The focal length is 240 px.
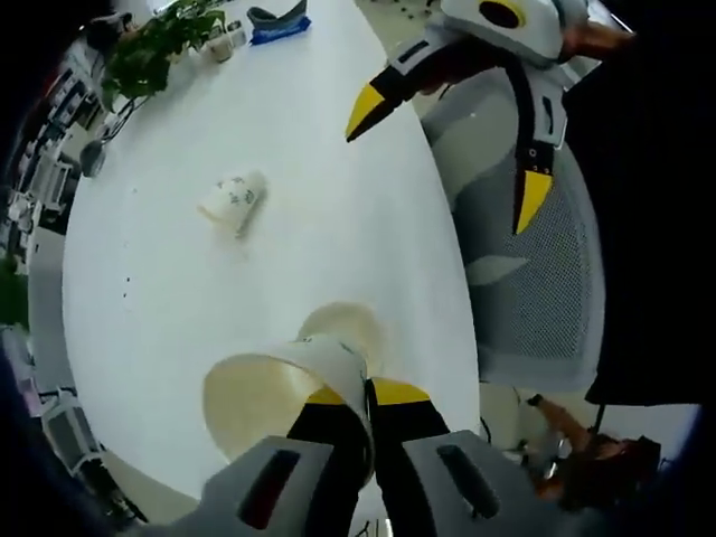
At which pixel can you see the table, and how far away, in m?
[280,134], 0.331 m

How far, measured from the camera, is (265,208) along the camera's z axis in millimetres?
312

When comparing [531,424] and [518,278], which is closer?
[518,278]

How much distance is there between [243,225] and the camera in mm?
308

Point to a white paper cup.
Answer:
[274,394]

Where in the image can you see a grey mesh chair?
(537, 269)

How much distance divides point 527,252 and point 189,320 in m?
0.47

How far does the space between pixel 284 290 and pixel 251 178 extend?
0.522 feet

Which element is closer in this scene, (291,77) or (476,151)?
(476,151)

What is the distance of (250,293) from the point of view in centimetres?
29.5

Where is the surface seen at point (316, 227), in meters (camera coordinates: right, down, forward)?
(-0.064, -0.054, 0.309)

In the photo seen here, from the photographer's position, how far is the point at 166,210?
12.17 inches

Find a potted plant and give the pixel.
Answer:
(151, 56)

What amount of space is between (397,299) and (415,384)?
119mm

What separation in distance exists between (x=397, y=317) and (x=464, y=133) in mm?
295

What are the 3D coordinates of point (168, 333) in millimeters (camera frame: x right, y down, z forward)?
(-322, 109, 280)

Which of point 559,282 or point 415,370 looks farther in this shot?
point 415,370

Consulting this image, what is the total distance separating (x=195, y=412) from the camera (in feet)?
0.86

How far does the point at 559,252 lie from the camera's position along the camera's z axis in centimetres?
18.9

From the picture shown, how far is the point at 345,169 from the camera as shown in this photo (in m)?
0.32

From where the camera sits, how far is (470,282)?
323 mm
